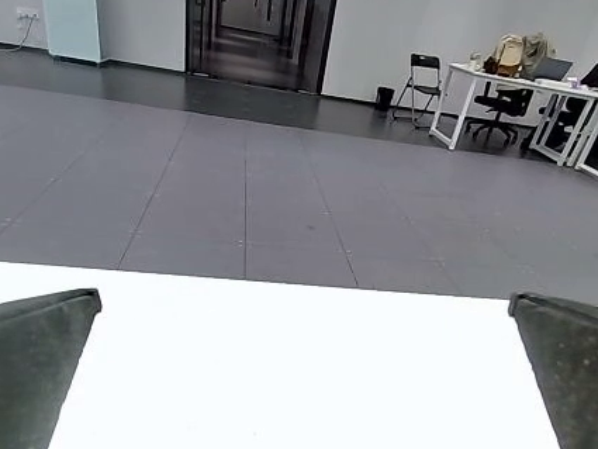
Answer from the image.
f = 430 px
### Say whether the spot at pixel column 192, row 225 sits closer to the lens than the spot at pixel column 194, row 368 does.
no

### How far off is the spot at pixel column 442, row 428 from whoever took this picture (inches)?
10.8 inches or so.

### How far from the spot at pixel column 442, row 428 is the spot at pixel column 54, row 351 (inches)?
Roughly 10.6 inches.

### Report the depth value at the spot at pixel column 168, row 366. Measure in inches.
Close to 11.3 inches.

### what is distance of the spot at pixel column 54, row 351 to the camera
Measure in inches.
The spot at pixel column 54, row 351 sits about 3.1 inches away.

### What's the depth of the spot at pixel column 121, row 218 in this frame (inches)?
71.4 inches or so.

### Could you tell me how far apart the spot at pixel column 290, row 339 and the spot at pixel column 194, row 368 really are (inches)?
~3.0 inches

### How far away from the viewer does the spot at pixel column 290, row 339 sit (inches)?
Its depth is about 12.8 inches.

